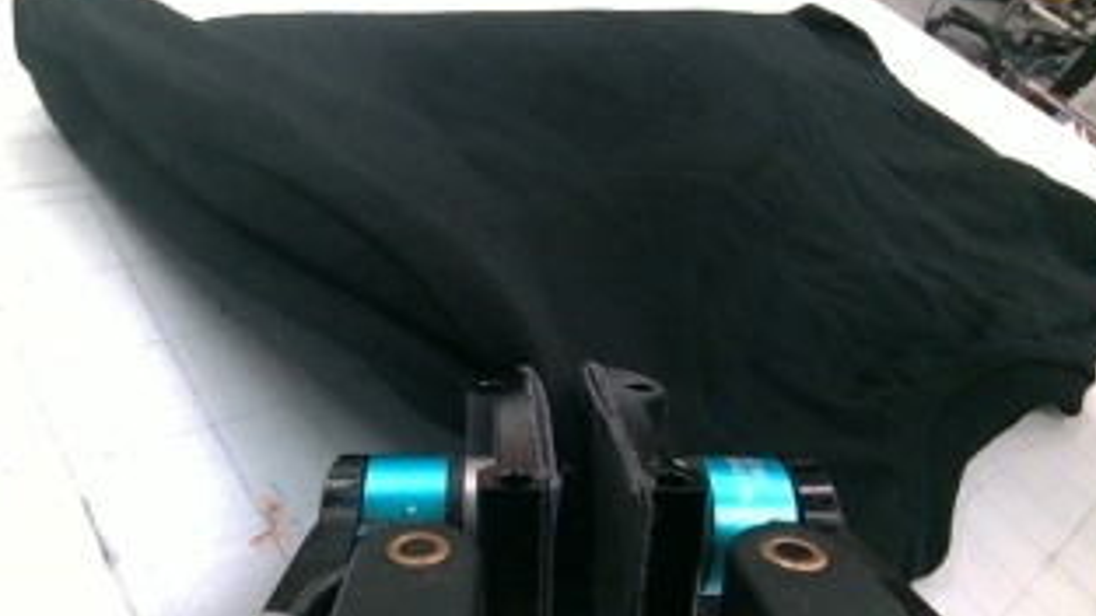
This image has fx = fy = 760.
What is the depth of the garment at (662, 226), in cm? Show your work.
Physical size ≈ 32.9 cm
Opposite edges: (14, 13), (1091, 368)
Size in the image = √((1091 − 14)² + (368 − 13)²) = 1134 px
Distance = focal length × physical size ÷ size in the image = 760 × 32.9 ÷ 1134 = 22.0 cm
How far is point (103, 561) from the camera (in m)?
0.124
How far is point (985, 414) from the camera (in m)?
0.223
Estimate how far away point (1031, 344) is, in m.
0.251
